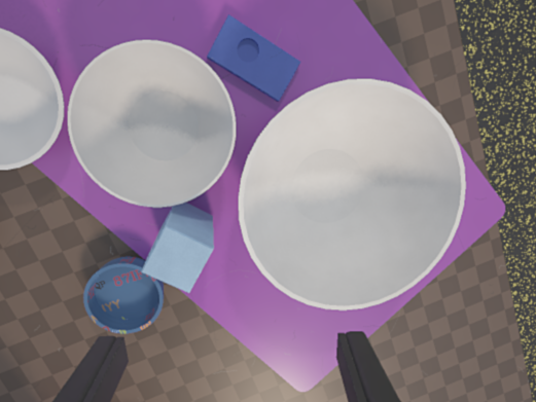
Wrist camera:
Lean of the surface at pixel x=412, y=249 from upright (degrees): 18 degrees
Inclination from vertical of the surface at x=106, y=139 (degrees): 30 degrees
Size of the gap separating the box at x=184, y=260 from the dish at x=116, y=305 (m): 0.024 m
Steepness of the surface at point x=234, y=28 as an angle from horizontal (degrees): 0 degrees
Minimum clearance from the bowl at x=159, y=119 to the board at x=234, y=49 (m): 0.025 m
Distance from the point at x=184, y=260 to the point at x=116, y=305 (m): 0.116 m
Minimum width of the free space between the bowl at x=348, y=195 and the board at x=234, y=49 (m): 0.022 m
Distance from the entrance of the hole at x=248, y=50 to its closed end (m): 0.004 m
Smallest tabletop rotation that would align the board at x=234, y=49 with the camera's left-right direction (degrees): 30 degrees
